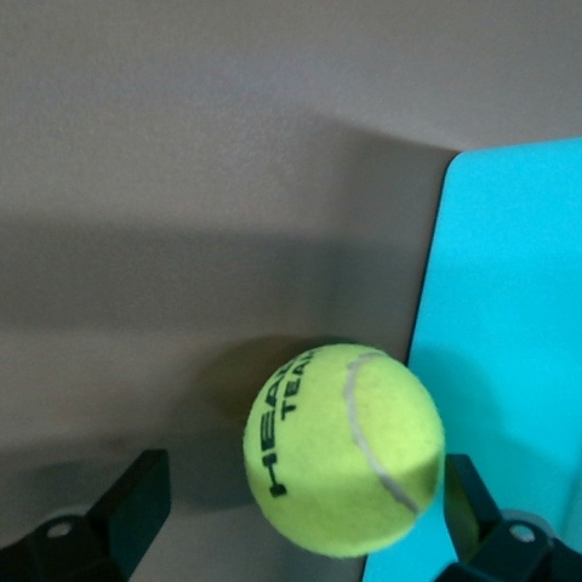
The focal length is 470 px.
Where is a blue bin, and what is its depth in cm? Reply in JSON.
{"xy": [557, 303], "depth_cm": 15.5}
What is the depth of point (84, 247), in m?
0.136
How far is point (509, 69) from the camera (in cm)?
22.5
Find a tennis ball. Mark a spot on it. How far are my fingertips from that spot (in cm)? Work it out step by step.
Where the fingertips would meet: pixel (310, 463), depth ≈ 16.4 cm
Tennis ball: pixel (343, 449), depth ≈ 13.3 cm
Ahead = object depth − fingertip depth = 13.3 − 16.4 = -3.1 cm
Right of the fingertips ≈ 1.2 cm
Down from the fingertips ≈ -1.6 cm
Straight-line distance = √(ahead² + right² + down²) = √((-3.1)² + 1.2² + (-1.6)²) = 3.7 cm
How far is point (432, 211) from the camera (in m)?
0.215
